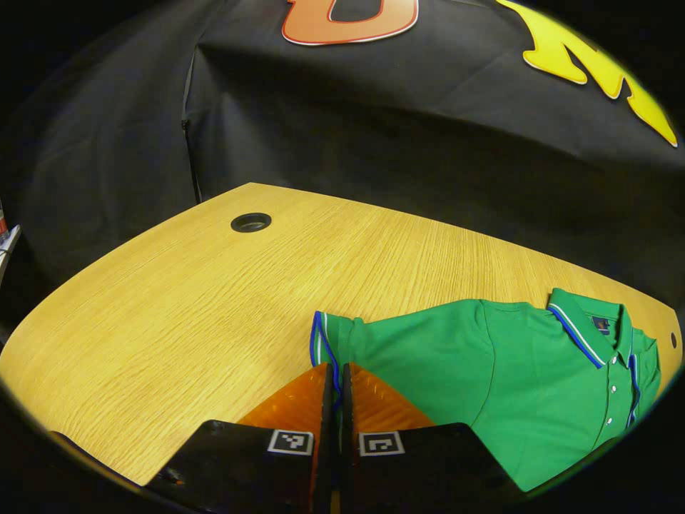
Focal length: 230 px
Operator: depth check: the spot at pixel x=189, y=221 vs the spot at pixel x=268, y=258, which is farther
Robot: the spot at pixel x=189, y=221
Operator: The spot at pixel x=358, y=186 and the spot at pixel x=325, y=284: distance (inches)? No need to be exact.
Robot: 10 inches
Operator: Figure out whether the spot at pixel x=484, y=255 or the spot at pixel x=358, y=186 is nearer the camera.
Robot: the spot at pixel x=484, y=255
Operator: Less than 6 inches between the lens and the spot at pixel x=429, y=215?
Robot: no
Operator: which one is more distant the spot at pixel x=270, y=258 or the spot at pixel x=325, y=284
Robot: the spot at pixel x=270, y=258
